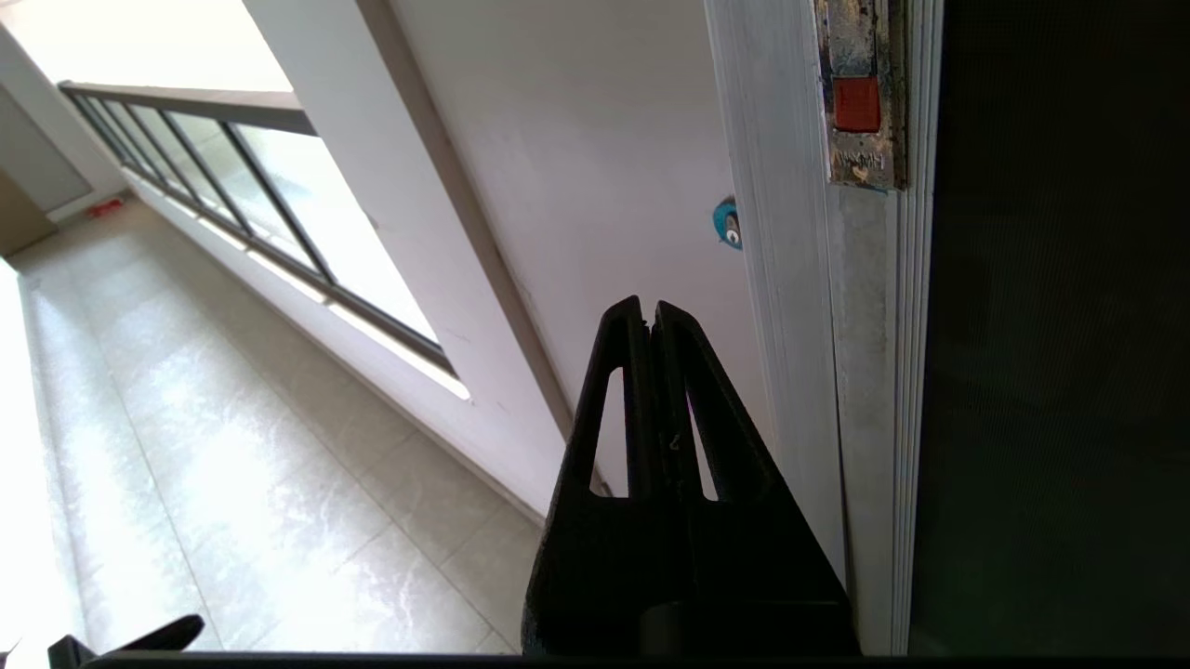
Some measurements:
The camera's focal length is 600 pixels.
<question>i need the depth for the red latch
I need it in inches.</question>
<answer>6.9</answer>
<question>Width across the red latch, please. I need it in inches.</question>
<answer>0.5</answer>
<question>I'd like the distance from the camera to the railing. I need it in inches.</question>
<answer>74.6</answer>
